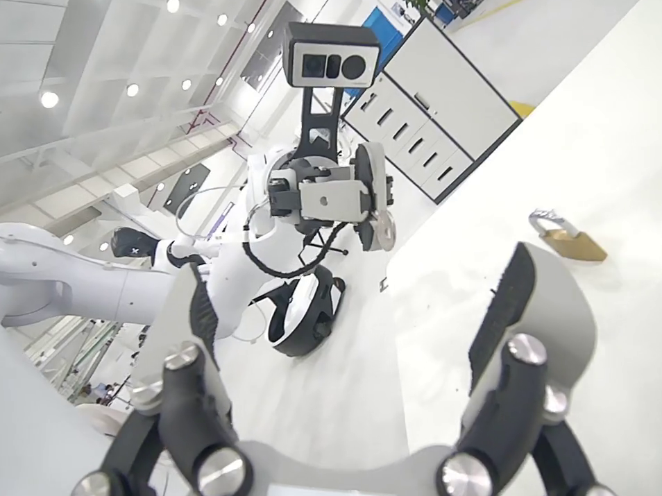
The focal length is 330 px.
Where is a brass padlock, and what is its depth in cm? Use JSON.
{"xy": [572, 243], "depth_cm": 26.6}
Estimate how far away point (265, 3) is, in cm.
495.2
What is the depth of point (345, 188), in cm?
18.1
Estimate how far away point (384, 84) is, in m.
1.69
